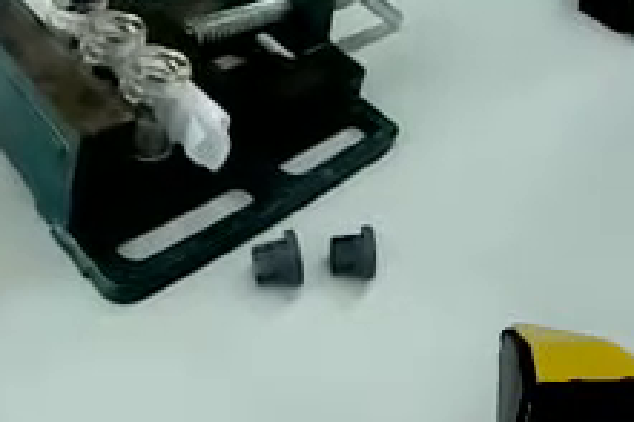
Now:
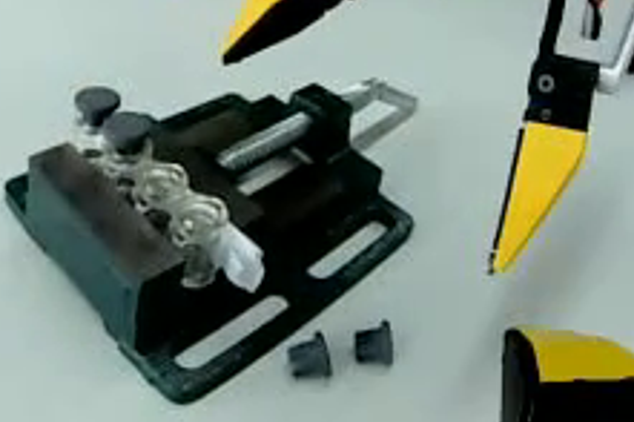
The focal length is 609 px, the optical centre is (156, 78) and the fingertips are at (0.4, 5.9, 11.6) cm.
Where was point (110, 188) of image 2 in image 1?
[56, 42]
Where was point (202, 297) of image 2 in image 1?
[154, 174]
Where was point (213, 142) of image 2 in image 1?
[178, 12]
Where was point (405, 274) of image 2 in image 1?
[389, 185]
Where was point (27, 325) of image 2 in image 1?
out of view
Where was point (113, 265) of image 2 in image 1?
[50, 122]
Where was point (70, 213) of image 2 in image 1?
[8, 68]
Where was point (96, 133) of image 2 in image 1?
out of view
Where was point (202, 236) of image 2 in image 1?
[158, 92]
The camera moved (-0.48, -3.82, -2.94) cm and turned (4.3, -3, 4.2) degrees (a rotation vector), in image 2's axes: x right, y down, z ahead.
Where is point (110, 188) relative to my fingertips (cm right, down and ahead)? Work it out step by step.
Match in image 1: (56, 42)
Lens distortion: small
Corrected for the turn = (56, 42) rotated by (-4.3, 3, -4.2) degrees = (88, 94)
Disparity in y = 94 - 188 = -94 px
Pixels from centre = 94 - 78 = 16 px
Depth = (focal length * move down - pixels from centre * move ahead) / disparity = (609 * (-3.82) - 16 * (-2.94)) / (-94) = (-2326.38 - (-47.04)) / (-94) = -2279.34 / (-94) = 24.2 cm
Right of the camera = (x - centre x) * depth / focal length = (110 - 156) * 24.2 / 609 = -1.8 cm
Down from the camera = (y - centre y) * depth / focal length = (188 - 78) * 24.2 / 609 = 4.4 cm
Offset = (right, down, depth) - fingertips = (-1.8, 4.4, 24.2) - (0.4, 5.9, 11.6) = (-2.2, -1.5, 12.6) cm
Is that point where the fingertips would close? no
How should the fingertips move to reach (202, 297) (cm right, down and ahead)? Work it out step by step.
Match in image 1: (154, 174)
Lens distortion: too large to triangulate
Depth by eye ~ 22.4 cm
Right of the camera ~ 1.8 cm
Down from the camera ~ 8.4 cm
Offset = (right, down, depth) - fingertips = (1.8, 8.4, 22.4) - (0.4, 5.9, 11.6) = (1.4, 2.5, 10.8) cm
Is that point where the fingertips would close? no
